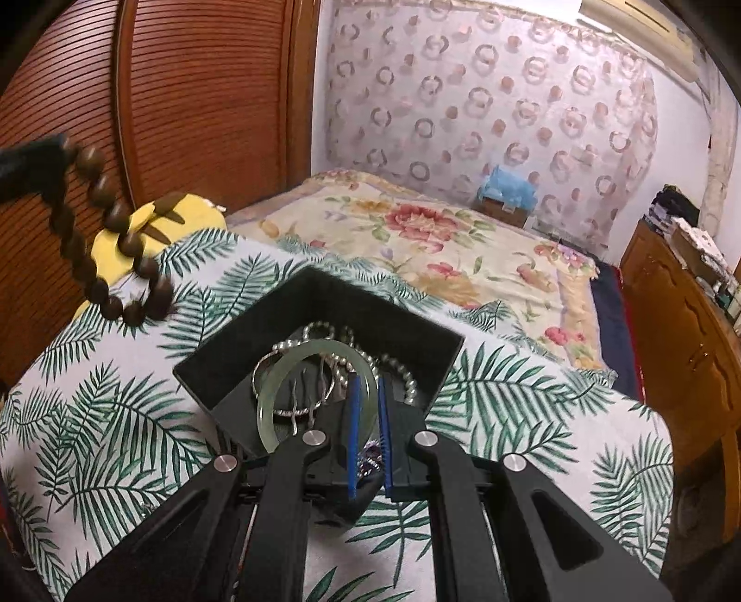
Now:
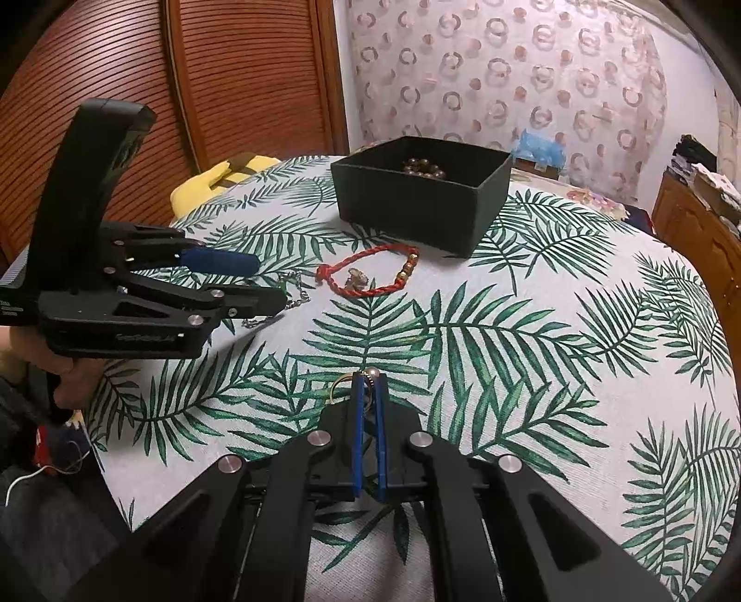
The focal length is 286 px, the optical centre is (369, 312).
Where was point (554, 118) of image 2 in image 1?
[530, 156]
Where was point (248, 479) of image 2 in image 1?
on the gripper
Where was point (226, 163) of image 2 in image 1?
[151, 206]
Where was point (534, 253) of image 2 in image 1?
hidden
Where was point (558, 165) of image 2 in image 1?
[528, 207]
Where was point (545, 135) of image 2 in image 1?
[518, 173]
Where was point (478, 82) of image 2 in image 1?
[455, 110]
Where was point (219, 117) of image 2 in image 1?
[159, 139]
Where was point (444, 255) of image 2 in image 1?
[318, 520]
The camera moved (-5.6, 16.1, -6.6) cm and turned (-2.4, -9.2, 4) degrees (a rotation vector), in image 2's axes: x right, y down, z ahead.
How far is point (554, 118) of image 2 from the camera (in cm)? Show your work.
Same point in image 1: (530, 156)
Lens distortion: too large to triangulate
Depth ≈ 125.7 cm
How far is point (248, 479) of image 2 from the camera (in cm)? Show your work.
Same point in image 1: it moves with the camera, so can't triangulate
Depth ≈ 6.5 cm
